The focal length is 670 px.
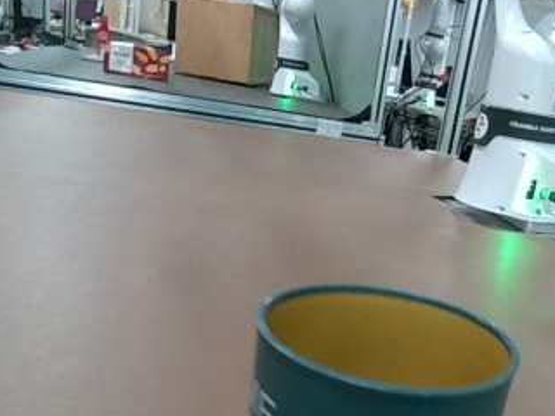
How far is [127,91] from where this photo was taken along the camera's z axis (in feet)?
6.416

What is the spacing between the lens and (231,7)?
2.882 metres

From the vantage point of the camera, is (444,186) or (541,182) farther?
(444,186)

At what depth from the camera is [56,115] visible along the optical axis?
50.01 inches

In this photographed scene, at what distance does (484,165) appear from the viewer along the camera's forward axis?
0.891m

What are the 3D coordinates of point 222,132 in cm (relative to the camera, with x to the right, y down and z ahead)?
(-10.2, -14.5, 138.2)

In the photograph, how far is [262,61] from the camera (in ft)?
9.466

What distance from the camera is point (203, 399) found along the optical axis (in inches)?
13.13

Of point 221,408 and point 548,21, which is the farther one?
point 548,21

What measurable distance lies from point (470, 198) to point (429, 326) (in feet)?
2.359

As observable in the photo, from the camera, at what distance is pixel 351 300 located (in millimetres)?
224

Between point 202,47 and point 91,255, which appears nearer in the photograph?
point 91,255

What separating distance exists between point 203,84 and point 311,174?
1.638 m

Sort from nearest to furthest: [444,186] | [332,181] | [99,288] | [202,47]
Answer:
1. [99,288]
2. [332,181]
3. [444,186]
4. [202,47]

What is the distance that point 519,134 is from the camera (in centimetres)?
86.0

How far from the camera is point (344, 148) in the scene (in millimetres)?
1440

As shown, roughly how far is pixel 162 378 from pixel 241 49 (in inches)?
102.82

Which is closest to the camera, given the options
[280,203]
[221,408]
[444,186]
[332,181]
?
[221,408]

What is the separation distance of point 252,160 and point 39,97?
56.2 centimetres

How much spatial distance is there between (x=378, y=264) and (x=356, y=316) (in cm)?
38.7

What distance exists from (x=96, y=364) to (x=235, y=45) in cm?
261.3

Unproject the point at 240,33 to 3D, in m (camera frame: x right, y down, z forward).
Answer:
(-0.137, -0.693, 2.864)

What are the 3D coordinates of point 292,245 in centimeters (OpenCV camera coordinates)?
(1.5, 3.5, 63.8)
